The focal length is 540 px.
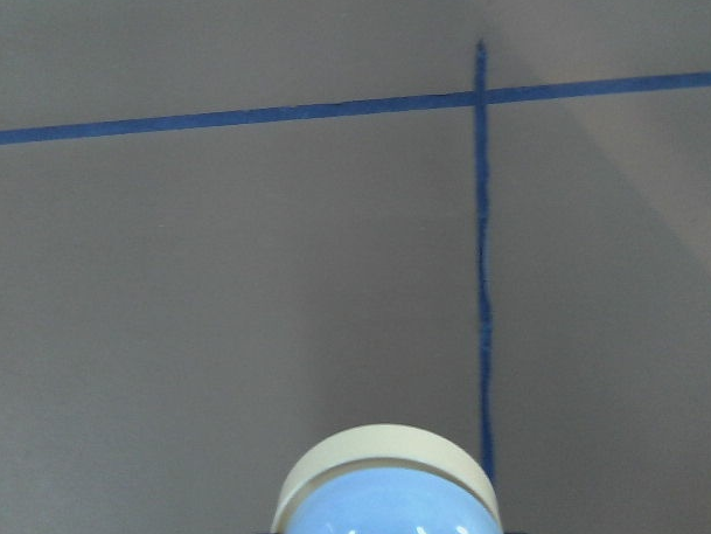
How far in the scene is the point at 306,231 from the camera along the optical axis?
39.0 centimetres

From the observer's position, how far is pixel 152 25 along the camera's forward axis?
38.8cm

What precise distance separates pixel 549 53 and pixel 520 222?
4.61 inches

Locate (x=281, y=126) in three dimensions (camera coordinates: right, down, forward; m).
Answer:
(-0.052, -0.099, 0.385)

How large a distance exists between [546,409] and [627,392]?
0.189 ft

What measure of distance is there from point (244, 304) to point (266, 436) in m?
0.10

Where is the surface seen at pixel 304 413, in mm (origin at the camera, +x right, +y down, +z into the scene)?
(-38, 108, 402)

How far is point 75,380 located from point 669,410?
43.9cm

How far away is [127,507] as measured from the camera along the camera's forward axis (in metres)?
0.43

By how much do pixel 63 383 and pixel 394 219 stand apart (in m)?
0.28

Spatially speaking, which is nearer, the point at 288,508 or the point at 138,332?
the point at 288,508

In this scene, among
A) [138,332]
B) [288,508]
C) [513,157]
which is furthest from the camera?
[138,332]

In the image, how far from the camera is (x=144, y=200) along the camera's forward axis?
400mm

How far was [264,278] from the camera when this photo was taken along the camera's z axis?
0.40 m

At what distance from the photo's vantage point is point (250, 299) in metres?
0.40

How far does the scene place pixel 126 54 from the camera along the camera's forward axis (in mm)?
391

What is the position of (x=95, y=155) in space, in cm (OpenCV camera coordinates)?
(-19.2, -8.2, 39.9)

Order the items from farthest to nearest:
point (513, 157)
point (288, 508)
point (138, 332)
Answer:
point (138, 332)
point (513, 157)
point (288, 508)

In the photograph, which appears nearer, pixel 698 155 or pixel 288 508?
pixel 288 508

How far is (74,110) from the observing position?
39.6 cm

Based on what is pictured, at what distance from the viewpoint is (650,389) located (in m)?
0.39

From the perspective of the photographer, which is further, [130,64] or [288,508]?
[130,64]

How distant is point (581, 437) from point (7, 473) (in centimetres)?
44.1
